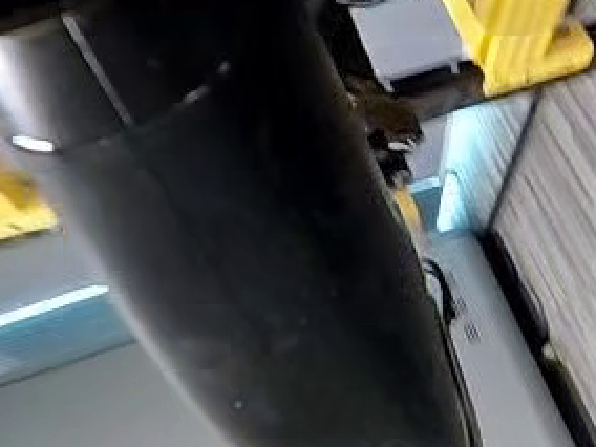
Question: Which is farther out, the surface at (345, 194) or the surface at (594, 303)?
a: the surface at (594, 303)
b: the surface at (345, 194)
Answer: a: the surface at (594, 303)

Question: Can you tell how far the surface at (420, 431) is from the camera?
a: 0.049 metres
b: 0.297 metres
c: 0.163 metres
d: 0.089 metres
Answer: d: 0.089 metres

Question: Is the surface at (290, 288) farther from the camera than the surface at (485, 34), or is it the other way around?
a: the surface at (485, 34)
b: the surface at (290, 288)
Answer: a: the surface at (485, 34)

